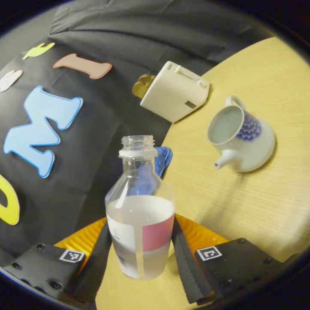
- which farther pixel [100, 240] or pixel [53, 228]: pixel [53, 228]
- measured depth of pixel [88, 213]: 46.0 centimetres
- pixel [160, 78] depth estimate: 31.4 centimetres
